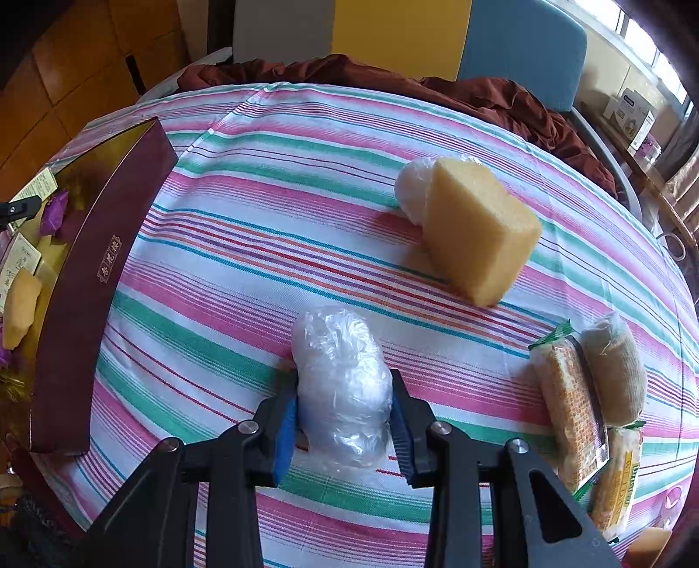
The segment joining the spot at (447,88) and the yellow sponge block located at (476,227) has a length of 42.5 cm.
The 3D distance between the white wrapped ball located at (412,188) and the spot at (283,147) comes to 12.4 cm.
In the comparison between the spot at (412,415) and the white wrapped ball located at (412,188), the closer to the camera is the spot at (412,415).
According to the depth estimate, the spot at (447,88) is 32.6 cm from the camera.
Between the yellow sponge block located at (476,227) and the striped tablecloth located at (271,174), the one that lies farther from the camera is the striped tablecloth.
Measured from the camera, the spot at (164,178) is 18.4 cm away.
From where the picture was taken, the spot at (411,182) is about 15.0 cm away.
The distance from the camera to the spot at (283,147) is 19.9 cm.
